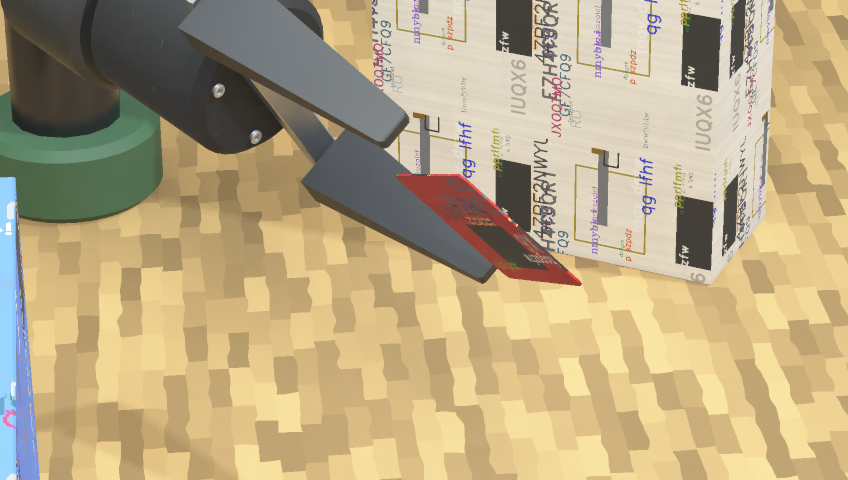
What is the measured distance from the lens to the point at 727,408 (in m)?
1.189

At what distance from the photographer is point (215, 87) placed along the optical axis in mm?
1054

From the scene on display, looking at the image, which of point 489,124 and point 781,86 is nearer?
point 489,124

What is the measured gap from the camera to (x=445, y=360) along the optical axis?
122.3 centimetres

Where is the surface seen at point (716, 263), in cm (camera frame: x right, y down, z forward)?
(12.2, 1.0, 127.6)

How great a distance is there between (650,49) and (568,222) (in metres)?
0.093

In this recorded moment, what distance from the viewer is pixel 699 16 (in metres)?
1.221

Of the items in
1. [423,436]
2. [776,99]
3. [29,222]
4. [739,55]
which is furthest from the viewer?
[776,99]

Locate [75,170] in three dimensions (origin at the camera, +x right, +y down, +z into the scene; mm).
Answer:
(-149, -30, 1314)

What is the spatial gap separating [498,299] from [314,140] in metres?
0.189

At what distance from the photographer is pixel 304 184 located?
3.635 feet

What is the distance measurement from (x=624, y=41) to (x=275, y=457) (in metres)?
0.228

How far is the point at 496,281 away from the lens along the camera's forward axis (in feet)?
4.200

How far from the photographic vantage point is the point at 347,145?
3.635ft

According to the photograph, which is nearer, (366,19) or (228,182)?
(228,182)

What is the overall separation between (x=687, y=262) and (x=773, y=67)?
21.8 centimetres

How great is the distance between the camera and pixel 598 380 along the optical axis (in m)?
1.208

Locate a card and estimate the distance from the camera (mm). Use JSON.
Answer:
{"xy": [487, 228], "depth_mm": 1011}
